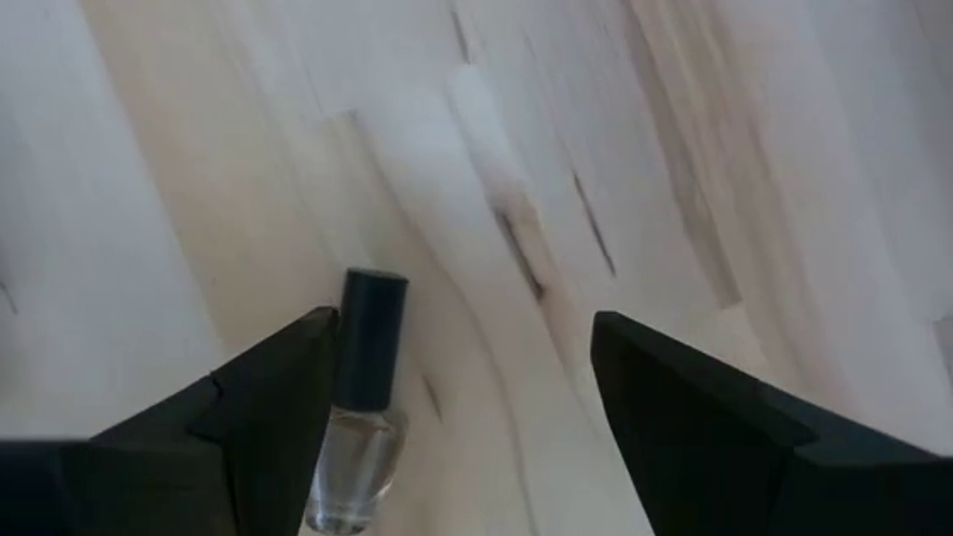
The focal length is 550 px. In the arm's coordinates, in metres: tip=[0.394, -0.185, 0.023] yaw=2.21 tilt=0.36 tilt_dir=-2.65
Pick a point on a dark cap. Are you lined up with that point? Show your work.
Dark cap: at (373, 294)
Going straight down, the gripper lands at: (446, 308)
Error right in the image ~ -0.019 m
Error up in the image ~ 0.005 m
Image right, in the arm's axes = (cos(yaw), sin(yaw)) = (cos(2.21), sin(2.21)) = (-0.597, 0.803)
Image up, in the arm's axes = (-sin(yaw), cos(yaw)) = (-0.803, -0.597)
Move = error right * image right + error up * image up = -0.019 * (-0.597, 0.803) + 0.005 * (-0.803, -0.597) = (0.007, -0.018) m
Goal = tip + move = (0.394, -0.185) + (0.007, -0.018) = (0.401, -0.203) m
Distance to move = sqrt(0.007**2 + (-0.018)**2) = 0.019 m
Lined up (within 0.02 m)? 0.019 < 0.02, so yes
